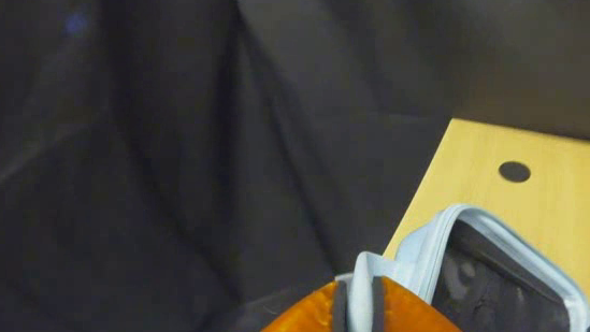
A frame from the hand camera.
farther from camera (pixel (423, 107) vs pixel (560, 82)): Pixel (423, 107).
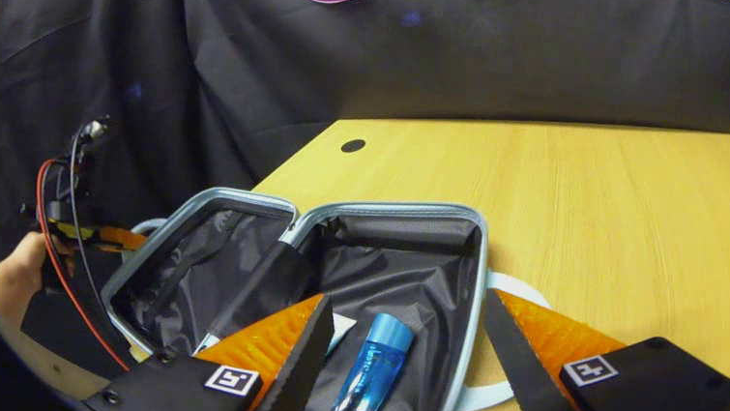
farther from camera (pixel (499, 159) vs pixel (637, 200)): Pixel (499, 159).
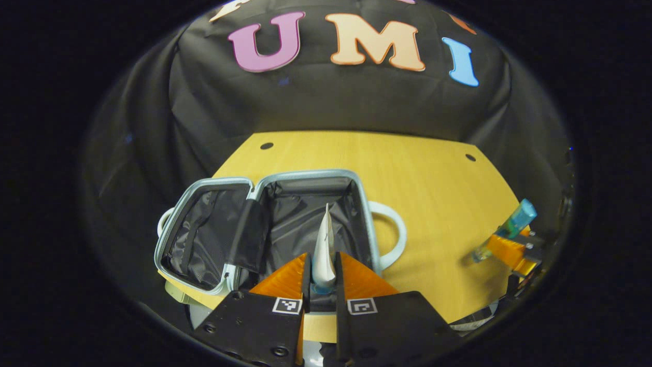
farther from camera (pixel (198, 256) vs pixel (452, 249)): Pixel (452, 249).
